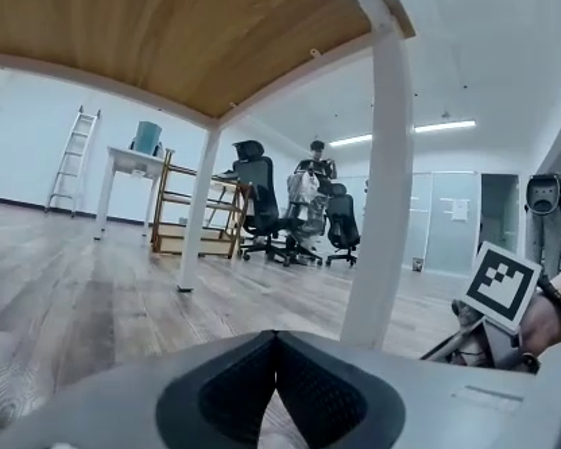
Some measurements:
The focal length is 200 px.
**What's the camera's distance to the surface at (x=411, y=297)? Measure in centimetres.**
About 122.4 centimetres from the camera.

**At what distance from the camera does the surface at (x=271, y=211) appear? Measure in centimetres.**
181.4 centimetres, roughly.

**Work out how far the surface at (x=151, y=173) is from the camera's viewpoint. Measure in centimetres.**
Roughly 186.3 centimetres from the viewpoint.

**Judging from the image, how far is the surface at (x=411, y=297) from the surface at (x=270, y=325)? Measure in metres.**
Estimated: 1.151 metres.

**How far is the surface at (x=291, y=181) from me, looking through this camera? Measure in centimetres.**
Its depth is about 235.4 centimetres.

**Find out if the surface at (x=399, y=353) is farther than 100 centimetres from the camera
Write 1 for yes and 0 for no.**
0

